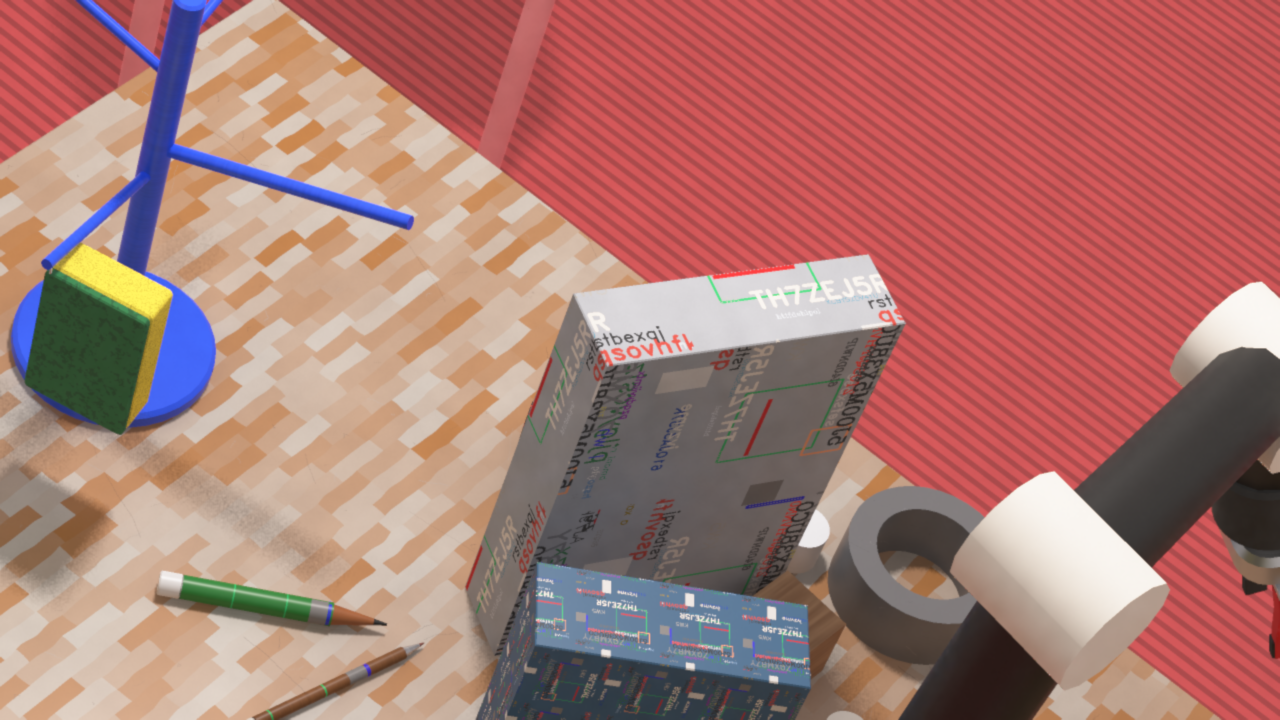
- So how far away from us is the box seen at column 687, row 430 in this picture?
- It's about 7 feet away.
- Estimate the camera's range to the marker seen at column 259, row 601.
- That's 7 feet.
- What is the range offset of point column 973, row 270 behind point column 918, row 616?
- The gap is 5 feet.
